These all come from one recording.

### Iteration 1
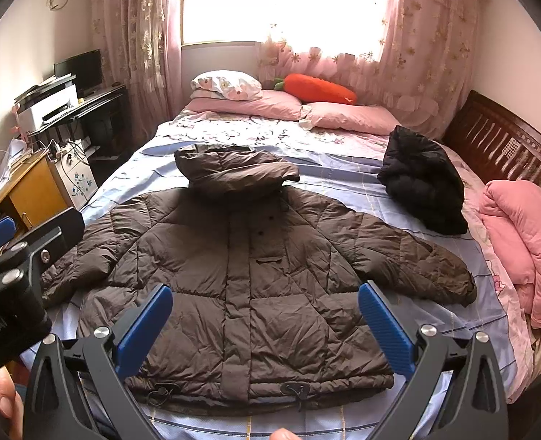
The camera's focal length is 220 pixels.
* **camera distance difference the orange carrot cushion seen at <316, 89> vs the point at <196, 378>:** 92.5 cm.
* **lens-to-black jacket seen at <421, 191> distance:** 56.9 cm.
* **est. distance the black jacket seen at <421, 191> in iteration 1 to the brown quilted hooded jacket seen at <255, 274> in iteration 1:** 55.3 cm.

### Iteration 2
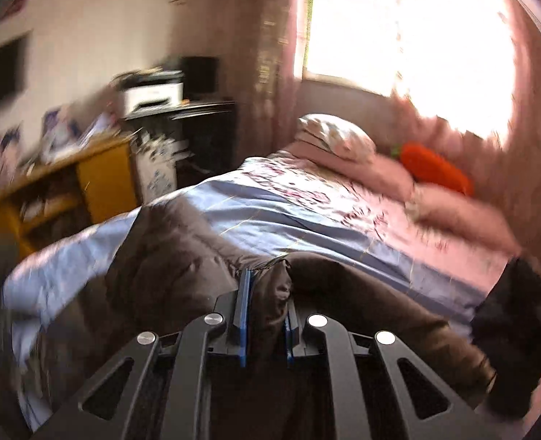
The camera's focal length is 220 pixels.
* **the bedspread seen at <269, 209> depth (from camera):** 68.7 cm.
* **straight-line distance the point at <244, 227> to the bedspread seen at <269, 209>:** 11.9 cm.
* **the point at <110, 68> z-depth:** 96.2 cm.

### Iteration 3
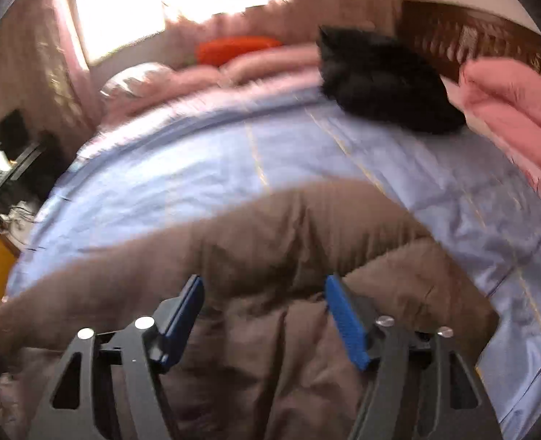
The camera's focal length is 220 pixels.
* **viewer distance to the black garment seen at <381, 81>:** 37.8 cm.
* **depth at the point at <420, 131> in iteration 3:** 37.2 cm.
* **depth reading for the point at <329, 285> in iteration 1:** 42.6 cm.
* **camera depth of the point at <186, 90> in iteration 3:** 87.1 cm.
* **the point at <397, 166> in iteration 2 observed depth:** 101.0 cm.
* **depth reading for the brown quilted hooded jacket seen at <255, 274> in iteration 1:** 43.4 cm.
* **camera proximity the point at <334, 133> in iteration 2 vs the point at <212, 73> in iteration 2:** The point at <334, 133> in iteration 2.
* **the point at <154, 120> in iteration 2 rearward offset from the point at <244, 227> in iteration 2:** 56.0 cm.
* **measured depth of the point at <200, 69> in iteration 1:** 126.9 cm.
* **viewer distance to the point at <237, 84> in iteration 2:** 148.5 cm.
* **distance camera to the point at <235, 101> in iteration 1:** 110.6 cm.
